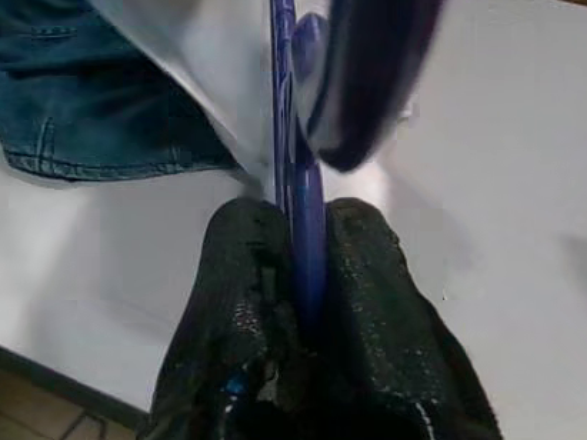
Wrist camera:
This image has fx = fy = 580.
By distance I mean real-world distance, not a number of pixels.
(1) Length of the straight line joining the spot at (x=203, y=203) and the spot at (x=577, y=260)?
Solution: 20.0 cm.
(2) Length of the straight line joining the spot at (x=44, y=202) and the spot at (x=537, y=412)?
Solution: 24.0 cm.
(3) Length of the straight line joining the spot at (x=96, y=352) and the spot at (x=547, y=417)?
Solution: 18.0 cm.
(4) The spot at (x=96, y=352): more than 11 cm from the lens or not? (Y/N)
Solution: Y.
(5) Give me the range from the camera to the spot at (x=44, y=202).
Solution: 27.9 cm.
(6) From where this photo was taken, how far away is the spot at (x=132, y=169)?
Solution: 30.1 cm.
